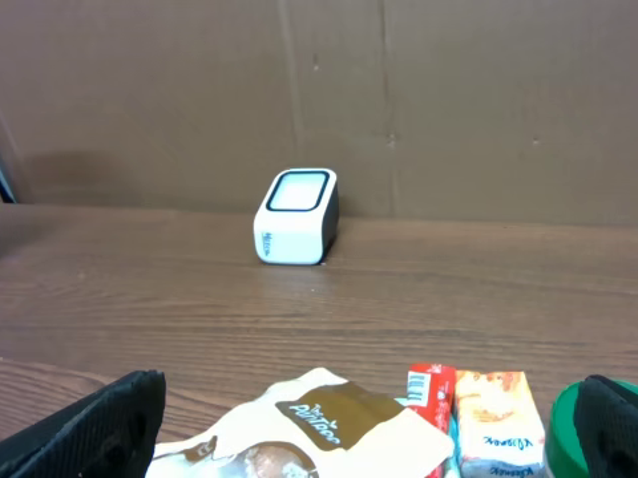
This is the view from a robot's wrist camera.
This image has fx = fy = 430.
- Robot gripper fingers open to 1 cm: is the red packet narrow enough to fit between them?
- no
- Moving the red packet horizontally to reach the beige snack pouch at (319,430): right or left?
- left
